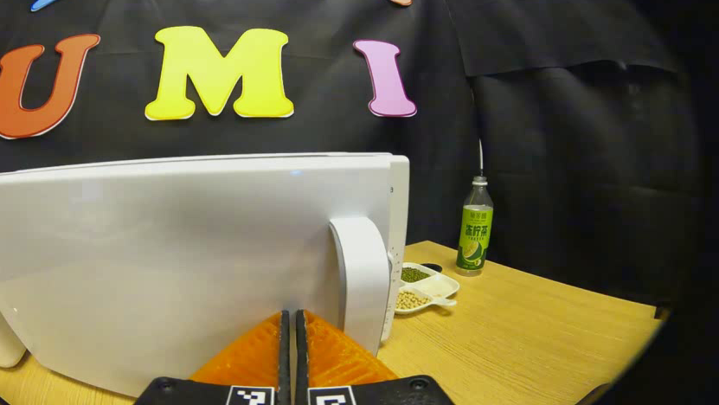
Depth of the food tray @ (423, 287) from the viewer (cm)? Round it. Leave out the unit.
43
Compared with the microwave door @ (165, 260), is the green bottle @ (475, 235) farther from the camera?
Yes
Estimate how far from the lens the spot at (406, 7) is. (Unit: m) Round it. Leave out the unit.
0.74
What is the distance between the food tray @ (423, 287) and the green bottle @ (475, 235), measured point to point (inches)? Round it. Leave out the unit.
6
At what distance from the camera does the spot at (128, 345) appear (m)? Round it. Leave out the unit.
0.10
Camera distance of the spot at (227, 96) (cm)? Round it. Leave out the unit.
49
